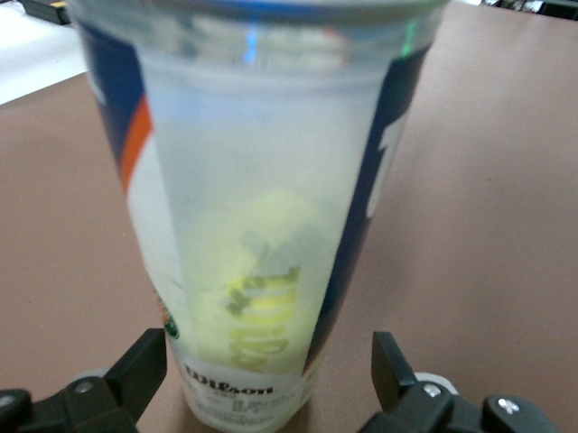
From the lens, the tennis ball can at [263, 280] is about 96 mm away.
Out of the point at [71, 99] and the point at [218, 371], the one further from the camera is the point at [71, 99].
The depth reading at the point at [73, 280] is 253 mm.
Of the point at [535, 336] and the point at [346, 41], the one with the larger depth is the point at [535, 336].
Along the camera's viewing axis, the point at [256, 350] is 115 mm out.
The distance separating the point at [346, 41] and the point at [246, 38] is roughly 20 mm.
